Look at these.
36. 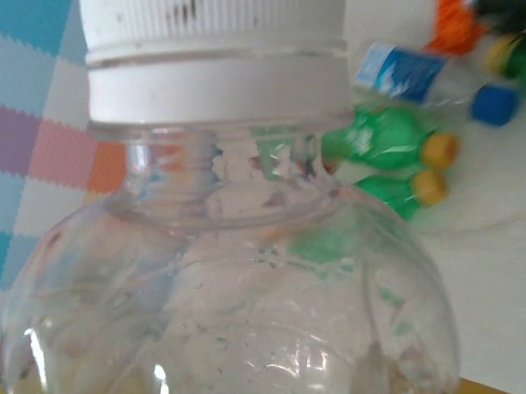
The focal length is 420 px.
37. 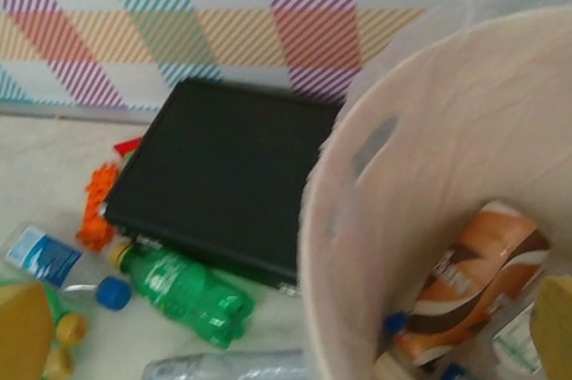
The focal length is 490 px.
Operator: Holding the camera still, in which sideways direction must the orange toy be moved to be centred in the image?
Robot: right
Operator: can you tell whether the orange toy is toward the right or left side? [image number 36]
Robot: right
